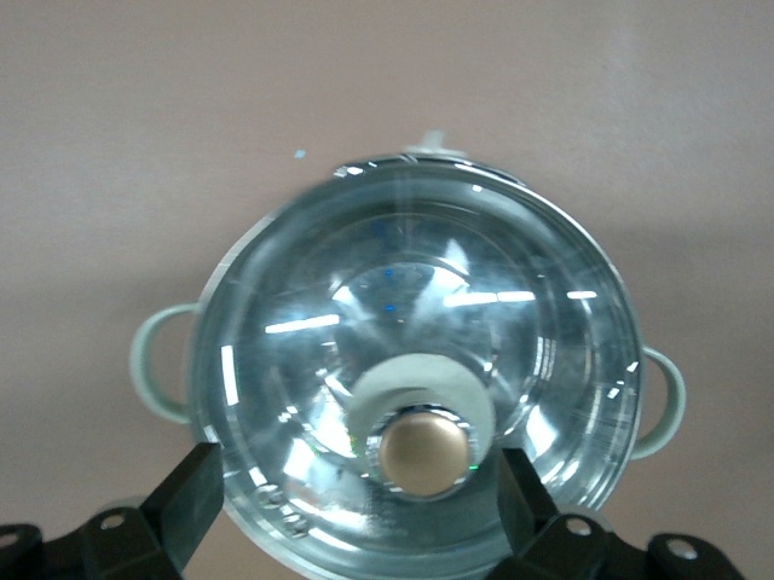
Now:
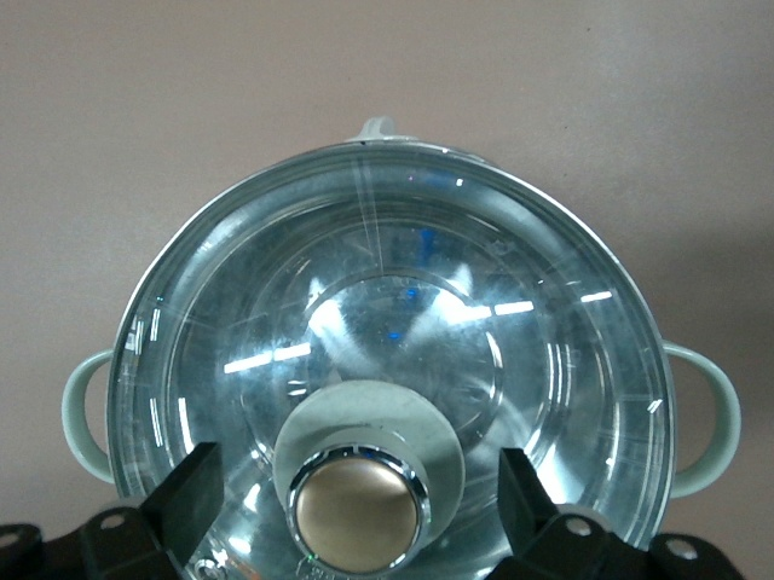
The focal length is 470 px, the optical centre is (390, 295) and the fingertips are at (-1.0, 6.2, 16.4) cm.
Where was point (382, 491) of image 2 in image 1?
[444, 438]
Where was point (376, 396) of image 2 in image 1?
[432, 367]
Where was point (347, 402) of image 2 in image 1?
[411, 370]
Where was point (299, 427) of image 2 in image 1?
[372, 387]
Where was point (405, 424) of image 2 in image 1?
[454, 390]
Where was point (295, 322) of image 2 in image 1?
[329, 295]
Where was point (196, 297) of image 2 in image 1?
[261, 274]
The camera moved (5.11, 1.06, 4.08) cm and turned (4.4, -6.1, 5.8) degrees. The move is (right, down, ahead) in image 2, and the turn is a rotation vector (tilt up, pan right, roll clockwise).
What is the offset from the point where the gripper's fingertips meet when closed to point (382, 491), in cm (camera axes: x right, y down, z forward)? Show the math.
In image 1: (444, 438)
Lens distortion: small
With the camera's turn undone = (444, 438) rotated by (-4.4, 6.1, -5.8) degrees = (515, 473)
Shift in x = 515 - 382 = 133 px
Pixels from centre = 515 - 390 = 125 px
Depth = (focal length · move right - pixels from centre · move ahead) / shift = (470 · 5.11 - 125 · 4.08) / 133 = (2401.7 - 510) / 133 = 1891.7 / 133 = 14.2 cm
Right of the camera = (x - centre x) · depth / focal length = (382 - 390) · 14.2 / 470 = -0.2 cm
Down from the camera = (y - centre y) · depth / focal length = (491 - 295) · 14.2 / 470 = 5.9 cm
From the fingertips = (right, down, depth) - fingertips = (-0.2, 5.9, 14.2) - (-1.0, 6.2, 16.4) = (0.8, -0.3, -2.2) cm
Would the fingertips close on that exact spot? yes
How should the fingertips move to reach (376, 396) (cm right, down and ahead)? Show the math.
In image 1: (432, 367)
Lens distortion: small
With the camera's turn undone = (432, 367) rotated by (-4.4, 6.1, -5.8) degrees = (493, 399)
Shift in x = 493 - 376 = 117 px
Pixels from centre = 493 - 390 = 103 px
Depth = (focal length · move right - pixels from centre · move ahead) / shift = (470 · 5.11 - 103 · 4.08) / 117 = (2401.7 - 420.24) / 117 = 1981.46 / 117 = 16.9 cm
Right of the camera = (x - centre x) · depth / focal length = (376 - 390) · 16.9 / 470 = -0.5 cm
Down from the camera = (y - centre y) · depth / focal length = (396 - 295) · 16.9 / 470 = 3.6 cm
From the fingertips = (right, down, depth) - fingertips = (-0.5, 3.6, 16.9) - (-1.0, 6.2, 16.4) = (0.5, -2.6, 0.5) cm
Would the fingertips close on that exact spot? no
